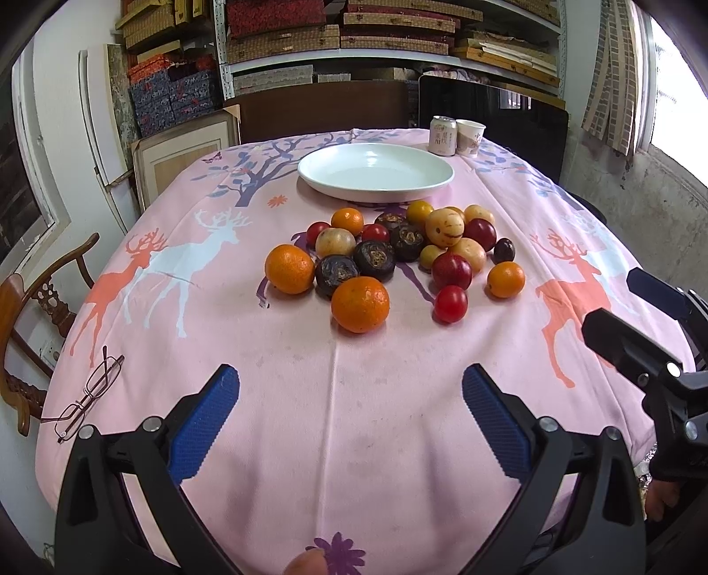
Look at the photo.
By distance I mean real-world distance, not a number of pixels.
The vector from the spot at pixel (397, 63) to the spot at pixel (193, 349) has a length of 151.1 cm.
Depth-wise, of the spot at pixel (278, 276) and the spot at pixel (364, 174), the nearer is the spot at pixel (278, 276).
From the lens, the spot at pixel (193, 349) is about 20.5 cm away.
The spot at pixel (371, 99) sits 106.3 cm from the camera.
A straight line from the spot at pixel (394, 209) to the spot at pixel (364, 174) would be 12.7 cm long.
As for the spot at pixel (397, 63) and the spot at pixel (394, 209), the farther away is the spot at pixel (397, 63).
